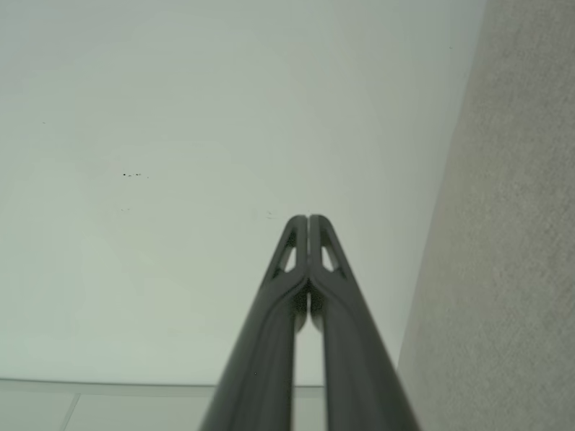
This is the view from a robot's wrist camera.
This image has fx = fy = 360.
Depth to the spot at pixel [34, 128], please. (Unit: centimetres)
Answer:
Somewhere near 50.1 centimetres.
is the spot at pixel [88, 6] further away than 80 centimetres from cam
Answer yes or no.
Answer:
no
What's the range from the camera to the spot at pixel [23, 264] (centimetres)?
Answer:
It's about 61.3 centimetres away.
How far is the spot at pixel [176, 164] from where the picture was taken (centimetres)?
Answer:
About 51.2 centimetres.
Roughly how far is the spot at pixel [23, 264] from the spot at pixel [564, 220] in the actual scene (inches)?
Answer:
Best guess: 29.3 inches.
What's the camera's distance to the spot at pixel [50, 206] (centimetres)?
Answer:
It's 55.9 centimetres away.
